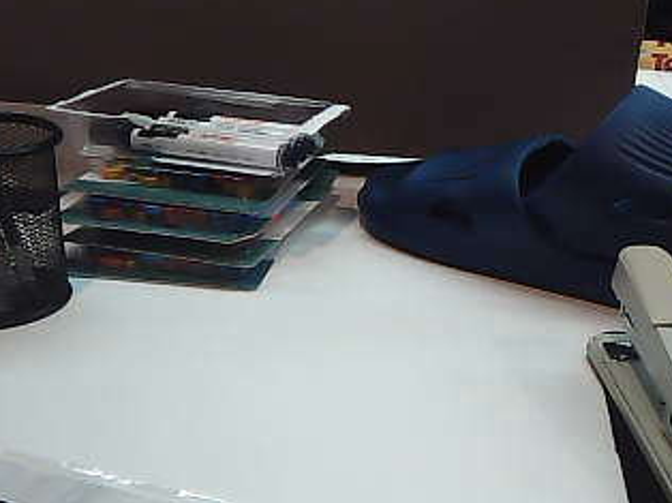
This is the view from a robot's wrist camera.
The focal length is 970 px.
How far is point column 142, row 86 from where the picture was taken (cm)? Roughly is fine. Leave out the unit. 71
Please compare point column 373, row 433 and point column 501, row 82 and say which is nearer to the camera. point column 373, row 433
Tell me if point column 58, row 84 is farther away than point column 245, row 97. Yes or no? Yes.
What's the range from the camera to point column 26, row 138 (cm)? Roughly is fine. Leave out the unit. 57
